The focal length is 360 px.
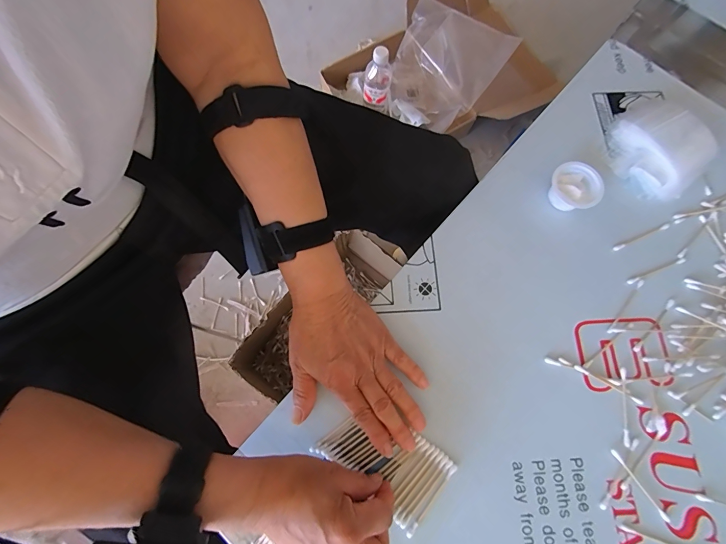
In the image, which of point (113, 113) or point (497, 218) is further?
point (497, 218)

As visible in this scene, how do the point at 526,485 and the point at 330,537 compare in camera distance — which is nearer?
the point at 330,537

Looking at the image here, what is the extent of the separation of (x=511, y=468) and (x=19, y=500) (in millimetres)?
360

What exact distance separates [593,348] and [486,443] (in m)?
0.148

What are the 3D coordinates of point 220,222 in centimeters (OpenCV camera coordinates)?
(-14.3, -4.9, 35.7)

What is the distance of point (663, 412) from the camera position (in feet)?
1.143

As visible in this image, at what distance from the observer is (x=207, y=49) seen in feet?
0.770

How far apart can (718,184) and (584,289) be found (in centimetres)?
20.8

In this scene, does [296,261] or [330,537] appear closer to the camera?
[330,537]

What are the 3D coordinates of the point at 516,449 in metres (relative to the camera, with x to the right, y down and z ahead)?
(0.146, 0.169, 0.339)

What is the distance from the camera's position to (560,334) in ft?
1.206

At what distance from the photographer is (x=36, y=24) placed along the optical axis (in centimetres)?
13.8

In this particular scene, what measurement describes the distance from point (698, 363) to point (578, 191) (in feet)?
0.677

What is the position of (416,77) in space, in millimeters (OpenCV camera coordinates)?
(141, -512, 940)

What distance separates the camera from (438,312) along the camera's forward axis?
0.372m

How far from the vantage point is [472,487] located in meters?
0.329

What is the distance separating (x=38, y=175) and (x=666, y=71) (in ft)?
2.107

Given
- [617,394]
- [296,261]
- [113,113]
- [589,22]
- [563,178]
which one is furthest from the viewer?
[589,22]

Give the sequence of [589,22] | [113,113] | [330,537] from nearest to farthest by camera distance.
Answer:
[113,113] → [330,537] → [589,22]

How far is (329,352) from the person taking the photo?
0.325 metres

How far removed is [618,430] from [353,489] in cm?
26.0

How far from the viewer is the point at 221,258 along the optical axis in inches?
33.14

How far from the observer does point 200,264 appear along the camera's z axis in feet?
1.369
